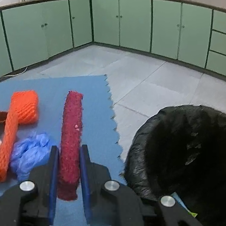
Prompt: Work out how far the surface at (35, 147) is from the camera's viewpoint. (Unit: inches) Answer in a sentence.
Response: The range from the camera to the surface at (35, 147) is 10.7 inches.

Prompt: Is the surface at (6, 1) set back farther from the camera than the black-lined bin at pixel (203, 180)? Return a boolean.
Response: True

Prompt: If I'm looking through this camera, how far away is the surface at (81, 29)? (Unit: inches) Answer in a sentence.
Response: From the lens, the surface at (81, 29) is about 90.5 inches away.

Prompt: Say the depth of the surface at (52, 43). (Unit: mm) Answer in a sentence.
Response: The surface at (52, 43) has a depth from the camera of 1982 millimeters.

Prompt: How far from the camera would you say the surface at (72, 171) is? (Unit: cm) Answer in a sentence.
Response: From where the picture was taken, the surface at (72, 171) is about 10.4 centimeters away.

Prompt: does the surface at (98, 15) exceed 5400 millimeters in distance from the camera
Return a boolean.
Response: False

